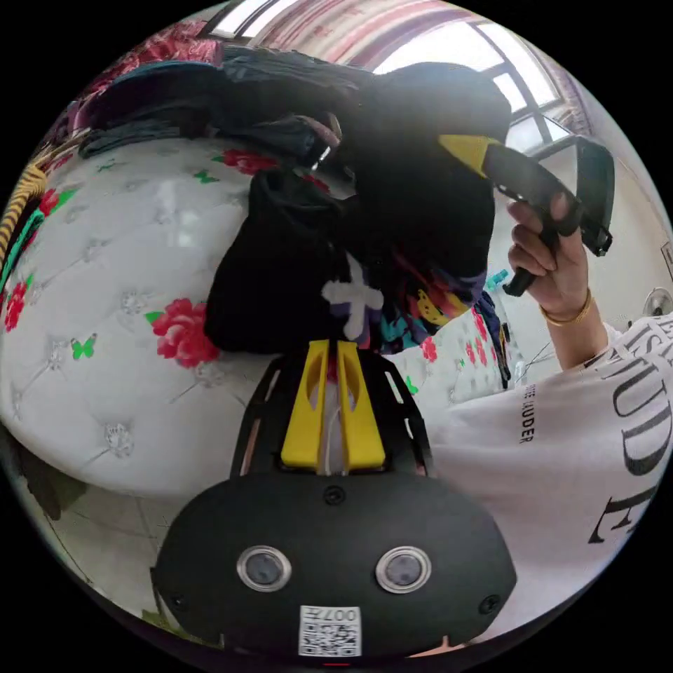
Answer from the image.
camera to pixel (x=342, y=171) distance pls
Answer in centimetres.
52.0 centimetres, roughly.
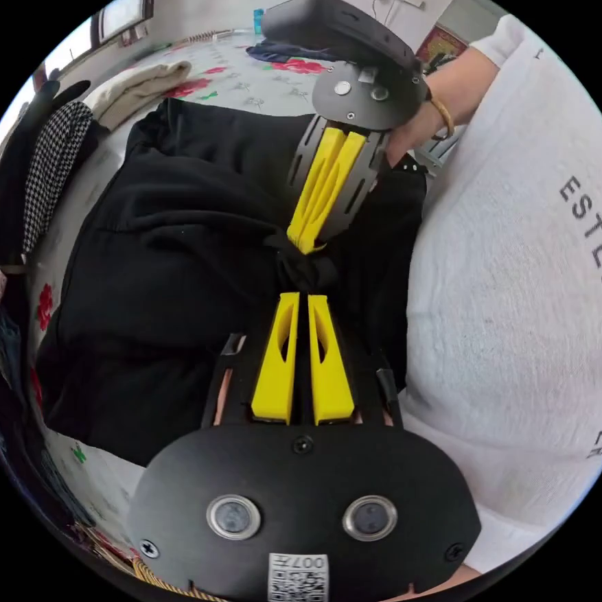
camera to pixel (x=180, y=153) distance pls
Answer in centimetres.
21.5 centimetres, roughly.
